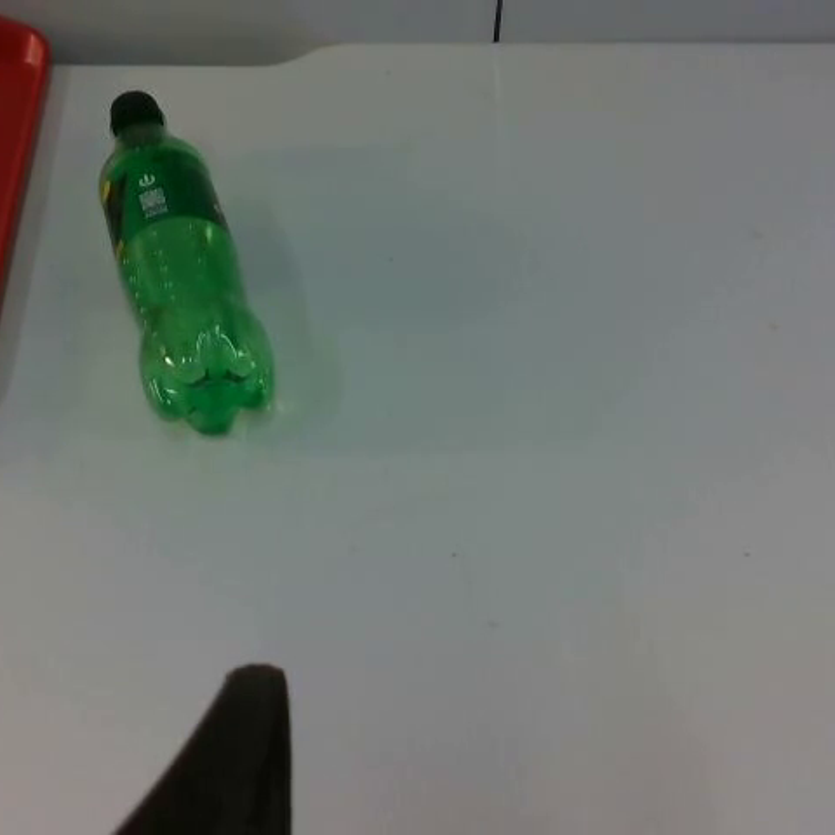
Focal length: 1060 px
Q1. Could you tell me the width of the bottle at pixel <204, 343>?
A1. 0.056 m.

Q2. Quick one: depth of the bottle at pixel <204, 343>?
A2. 0.477 m.

